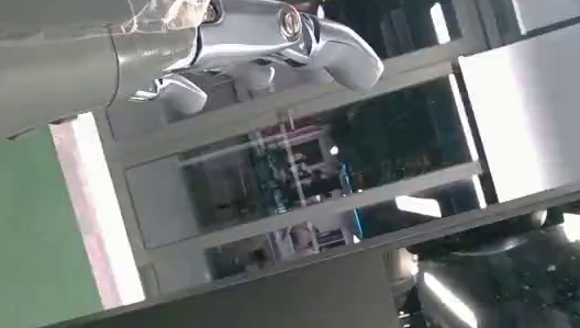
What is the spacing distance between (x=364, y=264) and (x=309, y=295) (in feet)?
0.15

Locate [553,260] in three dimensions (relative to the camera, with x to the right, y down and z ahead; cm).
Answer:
(18.9, 7.0, 34.3)

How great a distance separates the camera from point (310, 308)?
0.35 meters

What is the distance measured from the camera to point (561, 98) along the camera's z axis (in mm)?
2190

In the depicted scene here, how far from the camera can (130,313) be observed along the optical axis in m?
0.36

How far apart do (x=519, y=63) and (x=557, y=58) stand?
0.16 metres

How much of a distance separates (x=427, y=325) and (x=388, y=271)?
0.161 ft

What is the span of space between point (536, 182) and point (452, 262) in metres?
2.11

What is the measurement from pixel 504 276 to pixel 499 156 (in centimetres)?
206.0

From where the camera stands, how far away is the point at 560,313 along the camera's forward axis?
0.34m

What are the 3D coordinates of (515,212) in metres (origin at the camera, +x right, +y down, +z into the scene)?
(0.164, 0.036, 0.348)

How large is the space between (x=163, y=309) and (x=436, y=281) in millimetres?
209

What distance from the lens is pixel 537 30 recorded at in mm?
2206

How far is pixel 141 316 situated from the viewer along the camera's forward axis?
14.06 inches

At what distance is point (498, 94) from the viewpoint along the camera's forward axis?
2241 mm

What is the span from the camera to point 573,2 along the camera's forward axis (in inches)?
85.88

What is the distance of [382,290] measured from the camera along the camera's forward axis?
34.7cm

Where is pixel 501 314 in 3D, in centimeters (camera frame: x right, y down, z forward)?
(15.4, 11.0, 34.2)
